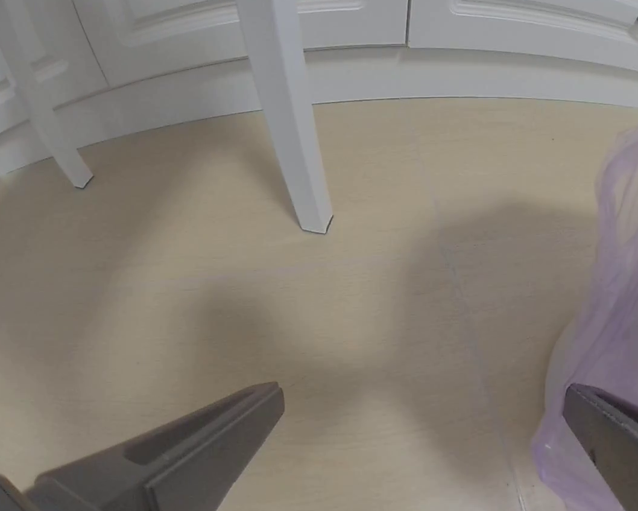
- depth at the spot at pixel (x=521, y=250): 25.4 cm
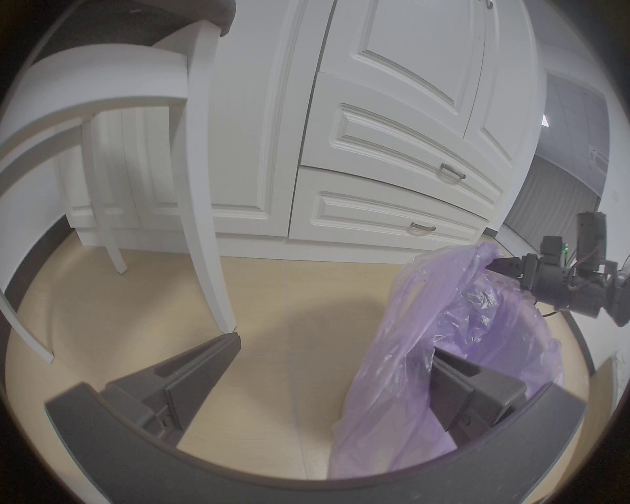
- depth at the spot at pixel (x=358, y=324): 36.5 cm
